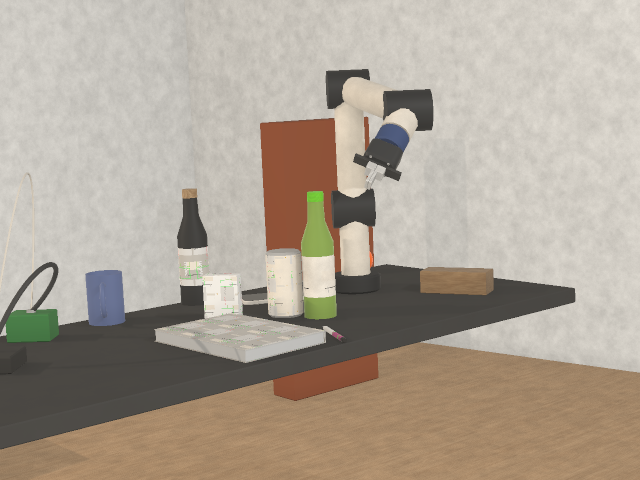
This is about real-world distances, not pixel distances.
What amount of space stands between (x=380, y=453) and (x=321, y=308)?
1587 mm

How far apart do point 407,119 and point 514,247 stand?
8.811 feet

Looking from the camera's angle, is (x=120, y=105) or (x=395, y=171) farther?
(x=120, y=105)

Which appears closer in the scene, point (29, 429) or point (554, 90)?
point (29, 429)

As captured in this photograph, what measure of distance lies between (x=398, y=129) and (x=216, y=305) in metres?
0.459

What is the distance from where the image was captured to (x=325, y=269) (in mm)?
2022

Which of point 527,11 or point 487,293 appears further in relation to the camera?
point 527,11

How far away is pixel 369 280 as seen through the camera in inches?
89.06

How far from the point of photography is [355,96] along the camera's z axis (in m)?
2.181

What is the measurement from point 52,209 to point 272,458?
215.5cm

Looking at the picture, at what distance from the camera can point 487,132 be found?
463.3 centimetres

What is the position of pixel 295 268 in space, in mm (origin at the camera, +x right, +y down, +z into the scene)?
(-45, 52, 2047)

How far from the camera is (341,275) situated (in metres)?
2.288

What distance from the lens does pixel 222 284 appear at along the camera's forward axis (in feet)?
6.614

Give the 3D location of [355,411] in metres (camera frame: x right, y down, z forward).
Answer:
(0.127, 0.613, 3.975)

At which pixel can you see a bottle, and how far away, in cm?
[192, 251], 220.2 cm

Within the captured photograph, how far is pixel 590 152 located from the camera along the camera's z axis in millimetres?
4339

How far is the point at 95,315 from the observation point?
205.9 cm
